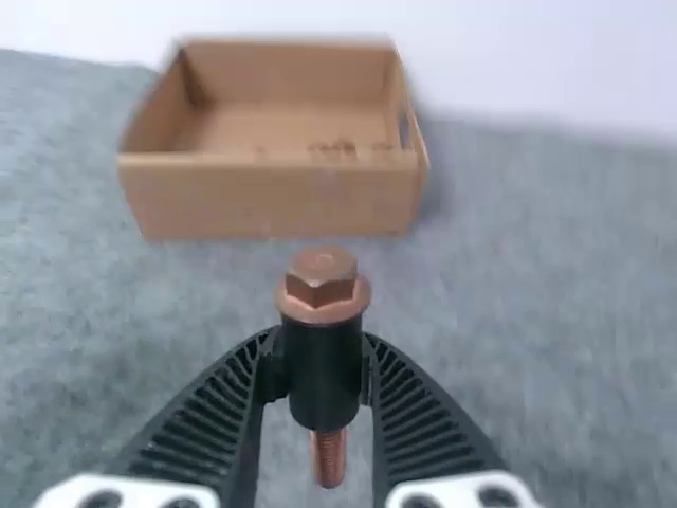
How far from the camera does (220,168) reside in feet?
0.950

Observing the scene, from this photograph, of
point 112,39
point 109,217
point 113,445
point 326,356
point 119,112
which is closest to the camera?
point 326,356

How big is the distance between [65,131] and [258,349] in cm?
39.6

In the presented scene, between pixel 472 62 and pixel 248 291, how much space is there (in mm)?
300

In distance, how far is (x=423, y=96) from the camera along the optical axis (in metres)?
0.471

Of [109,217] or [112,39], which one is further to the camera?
[112,39]

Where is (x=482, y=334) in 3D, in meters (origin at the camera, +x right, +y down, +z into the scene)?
(0.080, 0.048, 0.286)

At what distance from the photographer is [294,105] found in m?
0.458

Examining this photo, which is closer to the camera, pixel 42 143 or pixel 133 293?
pixel 133 293

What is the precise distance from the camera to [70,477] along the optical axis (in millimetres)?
225

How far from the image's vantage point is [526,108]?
0.457 m

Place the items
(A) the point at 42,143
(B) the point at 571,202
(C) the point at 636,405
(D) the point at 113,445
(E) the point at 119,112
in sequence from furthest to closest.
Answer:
(E) the point at 119,112 > (A) the point at 42,143 > (B) the point at 571,202 > (C) the point at 636,405 > (D) the point at 113,445

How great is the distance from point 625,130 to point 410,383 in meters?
0.448

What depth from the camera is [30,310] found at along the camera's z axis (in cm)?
28.8

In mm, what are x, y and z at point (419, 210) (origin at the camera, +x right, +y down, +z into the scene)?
(54, -34, 363)

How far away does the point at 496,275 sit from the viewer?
0.319 metres

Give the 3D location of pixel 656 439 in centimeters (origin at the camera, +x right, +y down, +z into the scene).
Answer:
(15.8, 9.5, 24.4)

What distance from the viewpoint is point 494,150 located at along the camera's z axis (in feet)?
1.385

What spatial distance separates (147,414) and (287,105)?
12.26 inches

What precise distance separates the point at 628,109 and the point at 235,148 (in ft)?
1.167

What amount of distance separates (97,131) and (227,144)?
11.7 centimetres

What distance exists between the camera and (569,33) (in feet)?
1.326

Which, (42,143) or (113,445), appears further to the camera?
(42,143)
